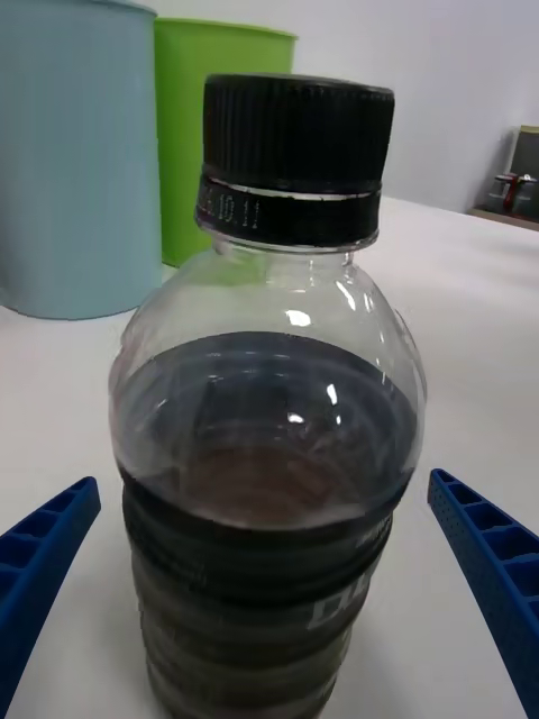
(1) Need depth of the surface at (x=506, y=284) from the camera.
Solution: Around 513mm.
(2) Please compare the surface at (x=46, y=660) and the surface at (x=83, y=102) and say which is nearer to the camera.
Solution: The surface at (x=46, y=660).
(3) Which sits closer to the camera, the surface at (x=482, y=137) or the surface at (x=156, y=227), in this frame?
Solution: The surface at (x=156, y=227).
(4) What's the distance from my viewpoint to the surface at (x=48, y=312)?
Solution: Around 371mm.
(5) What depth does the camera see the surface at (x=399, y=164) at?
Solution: Around 931mm.
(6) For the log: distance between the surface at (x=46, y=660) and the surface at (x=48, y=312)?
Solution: Around 281mm.
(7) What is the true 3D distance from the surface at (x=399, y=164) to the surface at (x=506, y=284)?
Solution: Around 532mm.
